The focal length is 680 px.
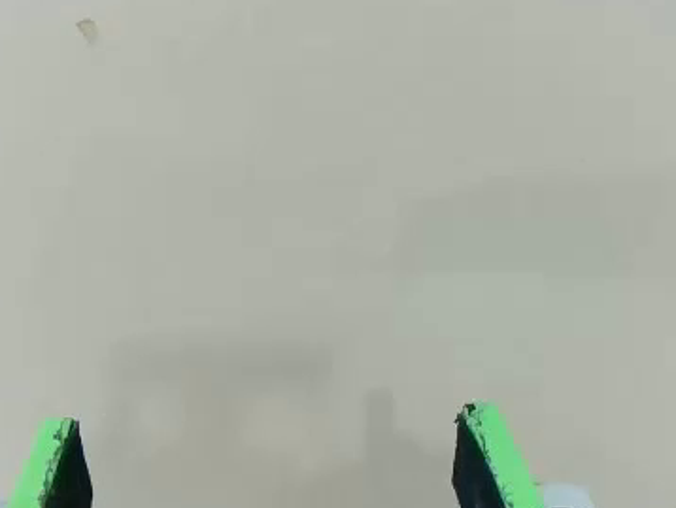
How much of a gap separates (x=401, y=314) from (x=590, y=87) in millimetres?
118

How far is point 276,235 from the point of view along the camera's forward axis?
254 mm

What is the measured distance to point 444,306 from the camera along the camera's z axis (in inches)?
9.85

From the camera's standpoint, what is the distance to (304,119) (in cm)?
25.8

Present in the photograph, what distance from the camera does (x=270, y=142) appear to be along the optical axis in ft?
0.84

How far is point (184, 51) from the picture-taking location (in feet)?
0.86

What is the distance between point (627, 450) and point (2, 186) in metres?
0.27

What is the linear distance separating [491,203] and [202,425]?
0.14 m

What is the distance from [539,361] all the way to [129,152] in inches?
6.97

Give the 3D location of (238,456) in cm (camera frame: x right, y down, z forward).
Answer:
(-3.7, 7.5, 24.6)

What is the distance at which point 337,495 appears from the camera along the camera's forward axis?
0.24 meters

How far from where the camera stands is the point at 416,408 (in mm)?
247

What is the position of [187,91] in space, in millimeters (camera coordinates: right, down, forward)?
(-59, -64, 260)

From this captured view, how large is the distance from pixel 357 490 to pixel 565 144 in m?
0.15

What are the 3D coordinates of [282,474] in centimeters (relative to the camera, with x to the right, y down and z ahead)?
(-2.0, 8.2, 24.5)

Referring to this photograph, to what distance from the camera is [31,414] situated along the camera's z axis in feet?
0.81

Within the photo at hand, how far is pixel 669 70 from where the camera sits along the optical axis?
0.845 feet

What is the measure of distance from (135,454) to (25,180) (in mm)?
119
